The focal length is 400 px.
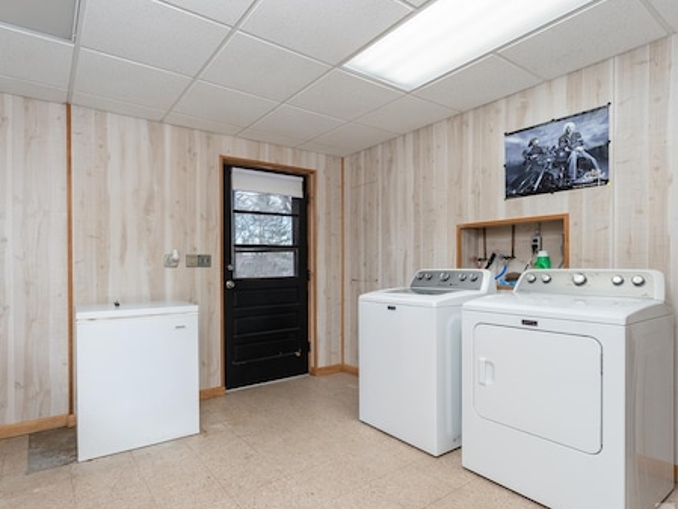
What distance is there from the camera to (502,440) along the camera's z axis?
6.70 ft

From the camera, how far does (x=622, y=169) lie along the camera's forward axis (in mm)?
2367

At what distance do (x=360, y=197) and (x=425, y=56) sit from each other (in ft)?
6.31

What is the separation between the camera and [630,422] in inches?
65.7

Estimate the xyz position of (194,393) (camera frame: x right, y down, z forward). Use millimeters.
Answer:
(-1004, 962, 2693)

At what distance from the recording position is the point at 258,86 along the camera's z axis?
108 inches

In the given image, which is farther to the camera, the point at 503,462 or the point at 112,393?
the point at 112,393

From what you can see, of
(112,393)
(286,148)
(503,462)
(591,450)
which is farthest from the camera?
(286,148)

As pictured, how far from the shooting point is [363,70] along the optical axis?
2.64m

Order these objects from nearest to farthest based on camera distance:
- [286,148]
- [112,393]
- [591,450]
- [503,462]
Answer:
1. [591,450]
2. [503,462]
3. [112,393]
4. [286,148]

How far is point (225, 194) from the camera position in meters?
3.74

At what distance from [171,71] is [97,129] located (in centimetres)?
101

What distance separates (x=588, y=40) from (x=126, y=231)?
333 centimetres

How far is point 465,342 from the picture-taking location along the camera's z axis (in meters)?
2.21

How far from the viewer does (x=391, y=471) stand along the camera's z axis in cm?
220

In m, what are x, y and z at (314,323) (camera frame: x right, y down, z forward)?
(-0.26, 0.75, 4.23)

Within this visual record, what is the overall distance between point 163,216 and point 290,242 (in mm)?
1272

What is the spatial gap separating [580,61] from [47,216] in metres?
3.67

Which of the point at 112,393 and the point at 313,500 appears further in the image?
the point at 112,393

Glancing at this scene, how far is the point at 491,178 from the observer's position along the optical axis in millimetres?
3032

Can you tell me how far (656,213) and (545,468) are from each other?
1489 millimetres

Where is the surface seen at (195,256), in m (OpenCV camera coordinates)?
(-1.27, 0.02, 3.48)

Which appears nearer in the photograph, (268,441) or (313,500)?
(313,500)
